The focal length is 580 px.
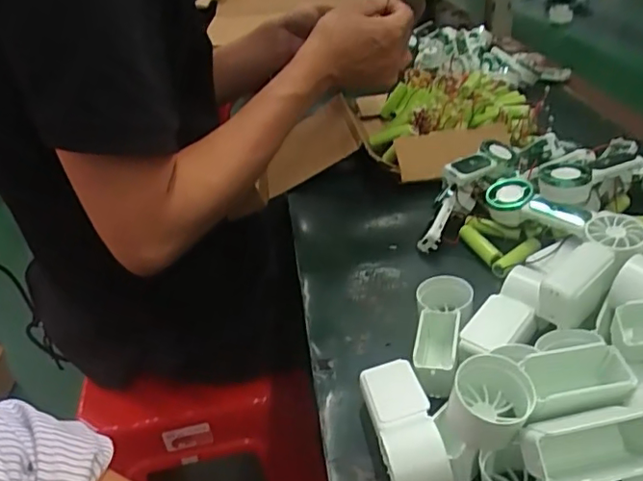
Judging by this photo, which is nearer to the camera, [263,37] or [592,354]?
[592,354]

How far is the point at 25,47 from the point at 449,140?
1.357 feet

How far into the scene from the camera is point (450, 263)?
0.495 metres

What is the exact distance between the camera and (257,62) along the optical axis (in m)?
0.875

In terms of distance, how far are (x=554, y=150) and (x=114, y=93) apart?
0.377 metres

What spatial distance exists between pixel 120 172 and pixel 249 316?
449mm

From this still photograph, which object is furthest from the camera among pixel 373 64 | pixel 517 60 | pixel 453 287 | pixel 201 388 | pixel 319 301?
pixel 517 60

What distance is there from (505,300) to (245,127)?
0.296m

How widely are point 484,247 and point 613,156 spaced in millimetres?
149

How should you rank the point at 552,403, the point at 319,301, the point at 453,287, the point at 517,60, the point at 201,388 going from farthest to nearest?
the point at 517,60, the point at 201,388, the point at 319,301, the point at 453,287, the point at 552,403

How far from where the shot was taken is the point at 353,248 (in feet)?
1.800

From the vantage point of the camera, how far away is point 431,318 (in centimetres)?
40.5

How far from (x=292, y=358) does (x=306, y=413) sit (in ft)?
0.457

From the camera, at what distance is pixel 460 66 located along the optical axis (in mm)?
823

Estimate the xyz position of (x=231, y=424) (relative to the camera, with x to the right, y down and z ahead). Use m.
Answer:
(-0.116, 0.237, 0.744)

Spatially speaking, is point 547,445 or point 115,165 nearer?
point 547,445

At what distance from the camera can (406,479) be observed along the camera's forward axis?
30.5 cm

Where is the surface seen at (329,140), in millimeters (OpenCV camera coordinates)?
(11, -129, 751)

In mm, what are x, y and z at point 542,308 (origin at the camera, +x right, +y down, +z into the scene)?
(145, 45, 381)

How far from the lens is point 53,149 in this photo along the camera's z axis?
0.477 meters

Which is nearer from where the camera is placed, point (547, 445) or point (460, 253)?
point (547, 445)

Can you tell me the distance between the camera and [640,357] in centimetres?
33.7

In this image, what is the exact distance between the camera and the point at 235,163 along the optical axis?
53.3cm
